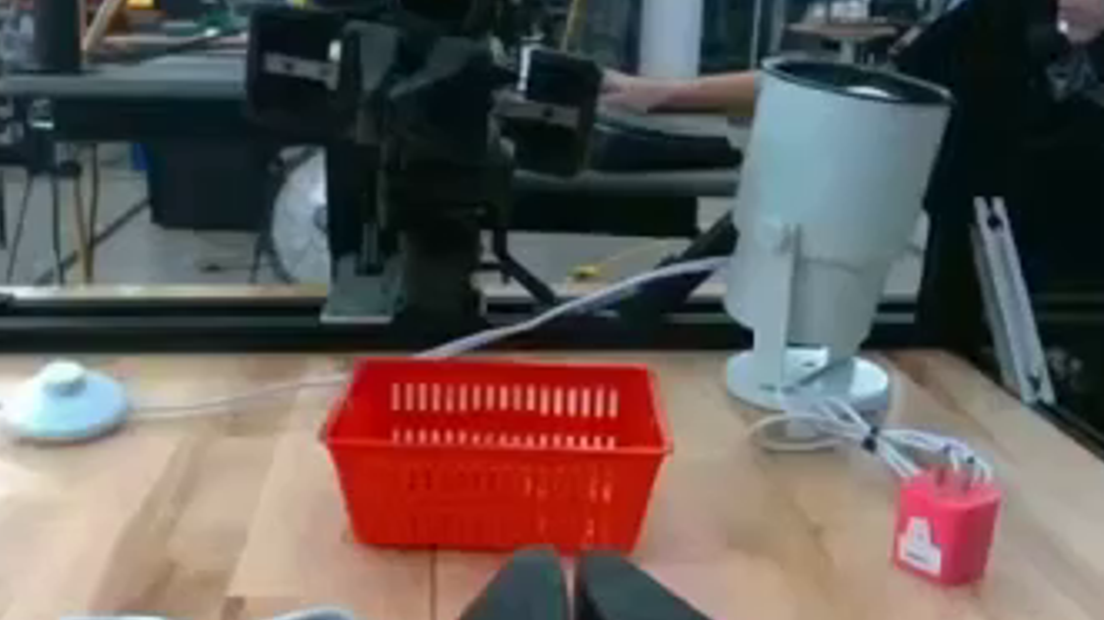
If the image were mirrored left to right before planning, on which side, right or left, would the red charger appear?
left
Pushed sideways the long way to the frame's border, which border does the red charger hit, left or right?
left
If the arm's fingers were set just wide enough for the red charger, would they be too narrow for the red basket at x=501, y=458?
yes
